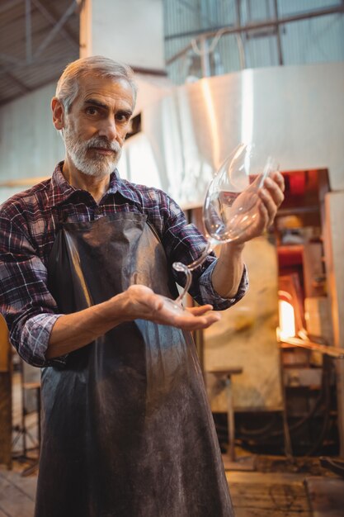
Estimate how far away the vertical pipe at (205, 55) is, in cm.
424.6
